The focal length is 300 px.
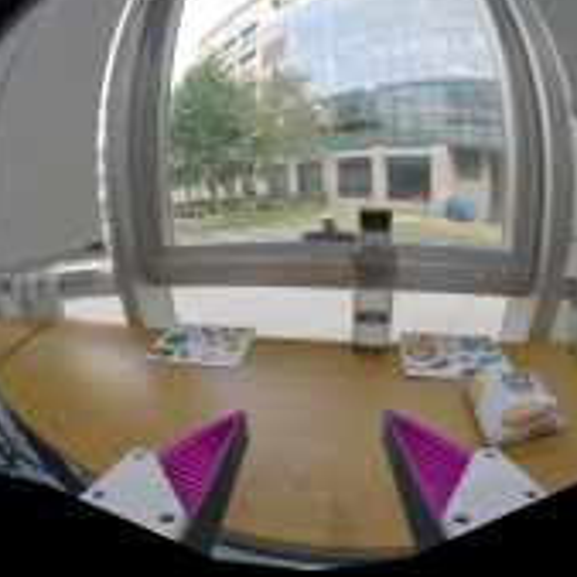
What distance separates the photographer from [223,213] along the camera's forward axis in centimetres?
80.6

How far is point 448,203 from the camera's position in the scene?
64.8 centimetres

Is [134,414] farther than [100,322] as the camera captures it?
No

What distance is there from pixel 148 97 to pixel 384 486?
1025mm

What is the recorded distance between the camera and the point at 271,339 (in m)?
0.699

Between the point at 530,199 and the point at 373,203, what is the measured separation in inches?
16.28

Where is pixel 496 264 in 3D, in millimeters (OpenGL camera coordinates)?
(516, 65, -612)

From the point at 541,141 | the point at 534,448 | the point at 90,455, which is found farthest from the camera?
the point at 541,141

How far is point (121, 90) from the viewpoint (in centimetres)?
58.4

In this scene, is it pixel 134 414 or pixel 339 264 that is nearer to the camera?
pixel 134 414

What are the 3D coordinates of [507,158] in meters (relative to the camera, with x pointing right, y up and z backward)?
(0.549, 0.343, -0.555)

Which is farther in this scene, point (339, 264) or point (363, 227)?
point (339, 264)

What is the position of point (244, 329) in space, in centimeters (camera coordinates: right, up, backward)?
(-11.4, -10.3, -75.0)

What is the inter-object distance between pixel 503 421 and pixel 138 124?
3.427 feet

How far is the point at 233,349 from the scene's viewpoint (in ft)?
2.171

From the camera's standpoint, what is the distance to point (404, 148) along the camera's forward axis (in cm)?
63.6

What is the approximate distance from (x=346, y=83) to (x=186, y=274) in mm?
666

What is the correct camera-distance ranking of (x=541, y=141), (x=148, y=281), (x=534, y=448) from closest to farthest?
(x=534, y=448) < (x=541, y=141) < (x=148, y=281)

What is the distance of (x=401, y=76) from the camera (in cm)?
57.3

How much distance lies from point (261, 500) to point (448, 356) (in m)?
0.472

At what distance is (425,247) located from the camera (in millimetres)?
663

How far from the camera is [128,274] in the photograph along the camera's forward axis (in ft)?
2.499

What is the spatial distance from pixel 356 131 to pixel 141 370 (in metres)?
0.756
